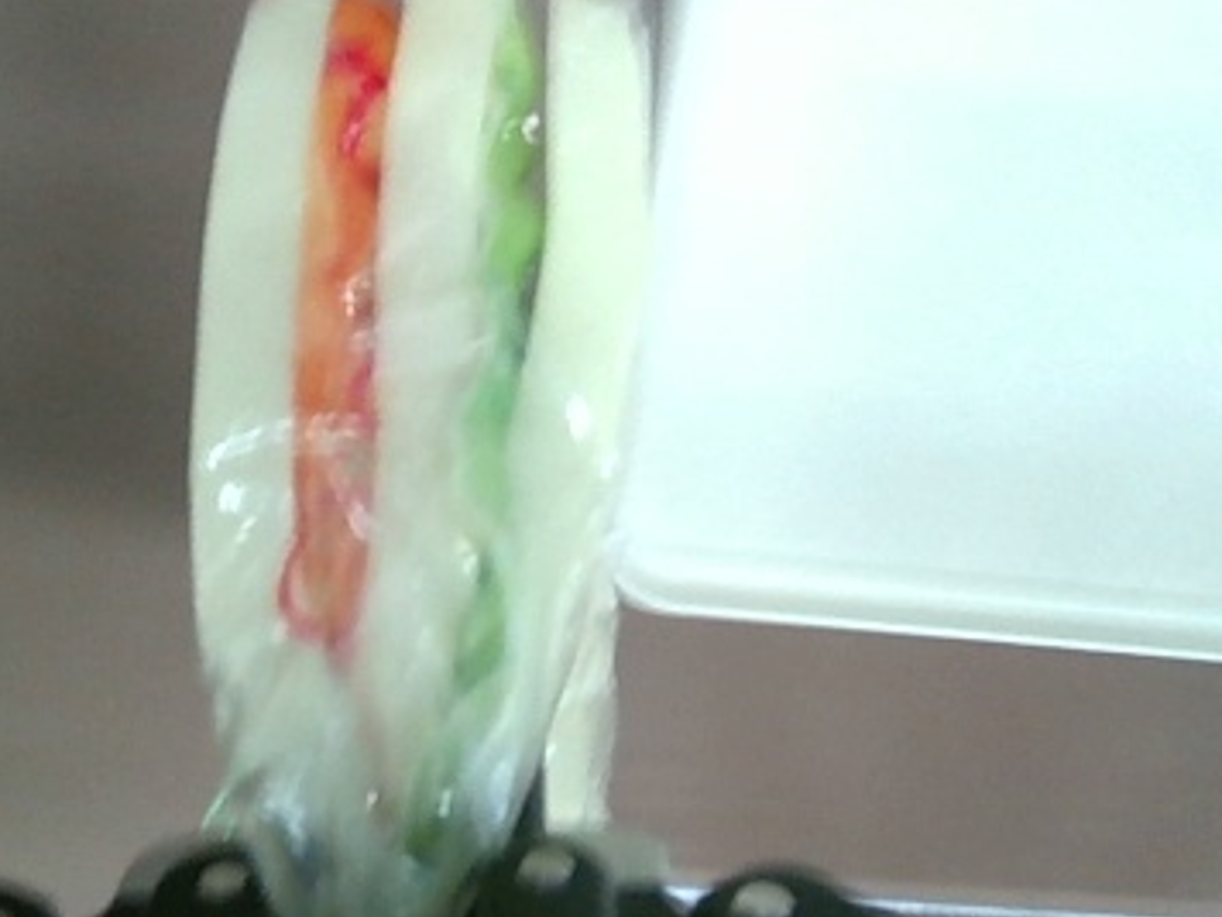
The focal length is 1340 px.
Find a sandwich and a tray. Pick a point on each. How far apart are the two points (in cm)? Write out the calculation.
Sandwich: pixel (413, 434), depth ≈ 13.9 cm
Tray: pixel (1172, 190), depth ≈ 39.7 cm
Difference in the image plane ≈ 19.8 cm
Depth difference = 39.7 - 13.9 = 25.8 cm
Distance = √(difference in the image plane² + depth difference²) = √(19.8² + 25.8²) = 32.5 cm
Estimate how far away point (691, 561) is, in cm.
42.6
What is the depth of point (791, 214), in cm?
38.9
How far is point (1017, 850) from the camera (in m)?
0.486
